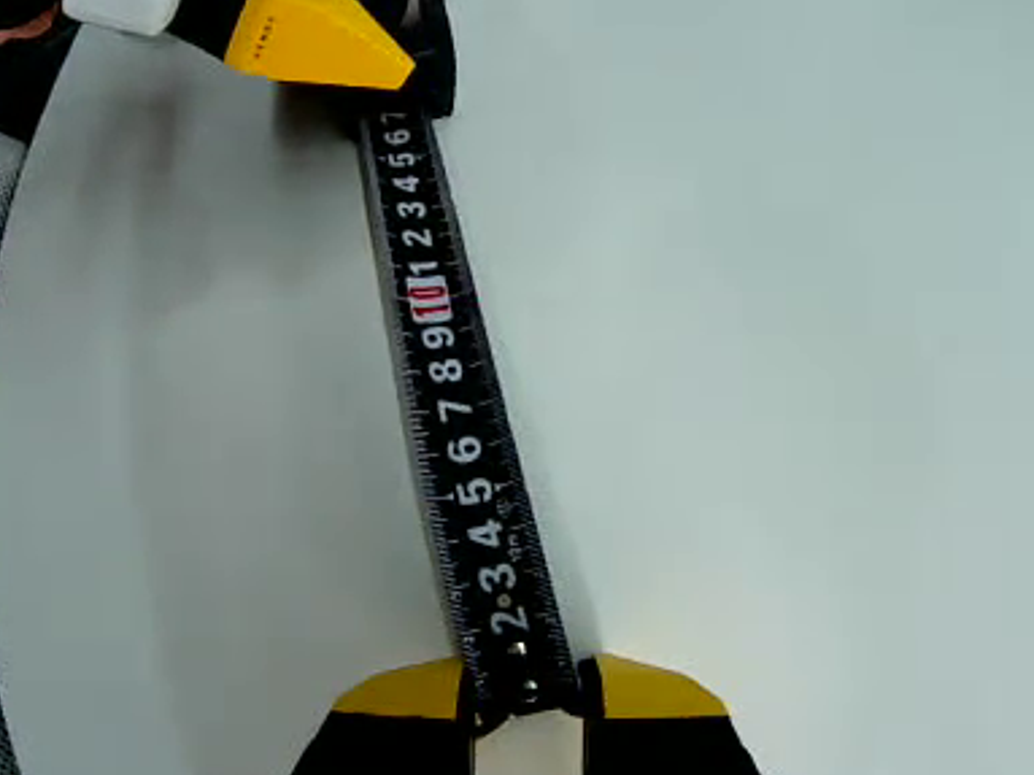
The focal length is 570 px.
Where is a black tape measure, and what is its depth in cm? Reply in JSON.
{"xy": [500, 603], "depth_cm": 10.6}
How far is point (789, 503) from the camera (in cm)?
13.4
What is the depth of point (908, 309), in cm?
14.8
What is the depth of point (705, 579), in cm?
13.0
